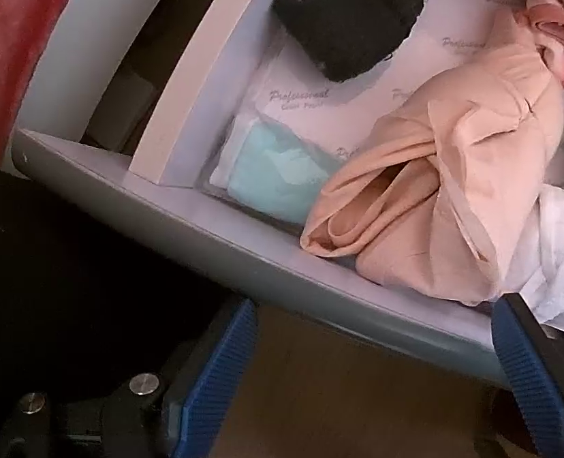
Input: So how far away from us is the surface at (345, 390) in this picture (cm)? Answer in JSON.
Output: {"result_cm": 45}
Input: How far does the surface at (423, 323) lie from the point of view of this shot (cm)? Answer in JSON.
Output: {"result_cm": 14}
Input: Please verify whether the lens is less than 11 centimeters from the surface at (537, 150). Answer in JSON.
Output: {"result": false}
